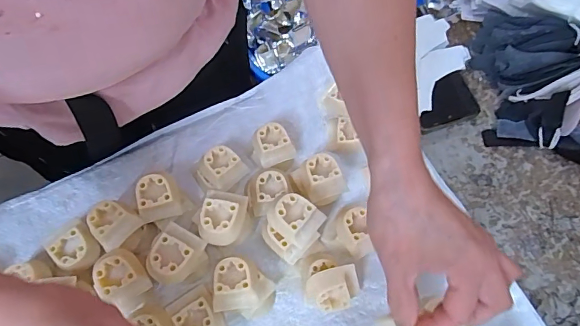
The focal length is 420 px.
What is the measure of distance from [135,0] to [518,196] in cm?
39.8

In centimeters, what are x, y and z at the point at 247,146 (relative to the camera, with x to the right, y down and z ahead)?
(-4.5, -1.8, 44.4)

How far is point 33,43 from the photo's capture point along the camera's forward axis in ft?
0.838

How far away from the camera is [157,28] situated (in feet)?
1.027

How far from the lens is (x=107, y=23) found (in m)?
0.274

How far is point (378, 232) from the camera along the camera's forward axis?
0.267 meters

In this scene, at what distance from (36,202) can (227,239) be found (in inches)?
8.48

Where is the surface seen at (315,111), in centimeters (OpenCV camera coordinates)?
(2.9, -5.7, 46.5)

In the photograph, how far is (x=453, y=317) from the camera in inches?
10.31

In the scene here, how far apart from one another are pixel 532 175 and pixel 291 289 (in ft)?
0.914

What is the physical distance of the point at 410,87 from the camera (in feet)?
0.927

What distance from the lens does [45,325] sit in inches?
9.23

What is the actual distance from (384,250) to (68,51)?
246 millimetres

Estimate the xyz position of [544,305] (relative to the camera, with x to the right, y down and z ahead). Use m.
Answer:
(0.236, 0.132, 0.387)

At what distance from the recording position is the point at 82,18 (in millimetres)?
257

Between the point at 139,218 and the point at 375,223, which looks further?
the point at 139,218

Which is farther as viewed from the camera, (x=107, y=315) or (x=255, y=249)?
(x=255, y=249)

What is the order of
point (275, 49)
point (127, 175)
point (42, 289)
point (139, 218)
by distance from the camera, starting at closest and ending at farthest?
point (42, 289)
point (139, 218)
point (127, 175)
point (275, 49)

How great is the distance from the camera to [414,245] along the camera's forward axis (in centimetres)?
25.5

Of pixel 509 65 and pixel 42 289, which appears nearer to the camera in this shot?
pixel 42 289

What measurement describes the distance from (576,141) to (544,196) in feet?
0.214

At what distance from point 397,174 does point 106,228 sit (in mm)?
255

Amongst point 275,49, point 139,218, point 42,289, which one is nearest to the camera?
point 42,289
